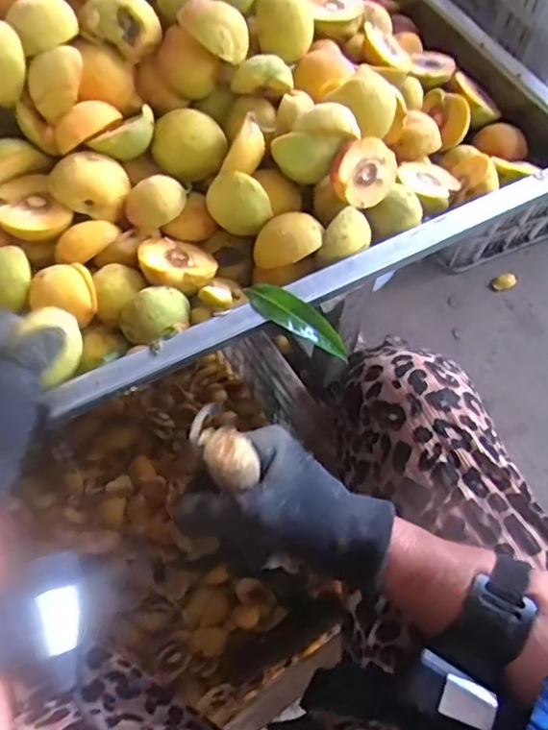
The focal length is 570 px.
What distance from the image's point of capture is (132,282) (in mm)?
446

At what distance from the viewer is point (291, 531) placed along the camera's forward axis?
33.5 centimetres

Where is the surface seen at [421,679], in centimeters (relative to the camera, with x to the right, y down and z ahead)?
(8.4, 17.8, 32.2)

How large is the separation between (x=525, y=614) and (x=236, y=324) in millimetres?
267

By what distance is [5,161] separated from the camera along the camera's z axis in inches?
18.08

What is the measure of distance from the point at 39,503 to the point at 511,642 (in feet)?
1.744

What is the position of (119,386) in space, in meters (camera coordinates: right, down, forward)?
(-0.111, 0.016, 0.410)

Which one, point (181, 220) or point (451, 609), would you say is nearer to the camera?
point (451, 609)

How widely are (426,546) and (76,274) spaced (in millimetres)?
317

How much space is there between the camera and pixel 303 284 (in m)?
0.453

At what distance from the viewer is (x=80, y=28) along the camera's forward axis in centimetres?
45.5

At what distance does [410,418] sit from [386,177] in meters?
0.201

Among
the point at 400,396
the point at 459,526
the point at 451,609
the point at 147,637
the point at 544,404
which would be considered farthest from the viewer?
the point at 544,404

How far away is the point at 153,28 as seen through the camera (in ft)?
1.521

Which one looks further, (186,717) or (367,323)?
(367,323)

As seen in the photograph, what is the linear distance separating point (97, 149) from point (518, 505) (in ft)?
1.386

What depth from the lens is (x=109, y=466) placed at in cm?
68.8

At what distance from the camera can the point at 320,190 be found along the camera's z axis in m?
0.489

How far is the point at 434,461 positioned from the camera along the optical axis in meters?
0.413

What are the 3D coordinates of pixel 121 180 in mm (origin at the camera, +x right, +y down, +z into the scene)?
(-127, -154, 473)

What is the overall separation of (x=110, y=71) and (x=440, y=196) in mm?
301

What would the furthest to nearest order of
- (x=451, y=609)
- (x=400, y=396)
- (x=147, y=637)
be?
1. (x=147, y=637)
2. (x=400, y=396)
3. (x=451, y=609)

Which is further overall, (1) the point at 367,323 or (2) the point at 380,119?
(1) the point at 367,323
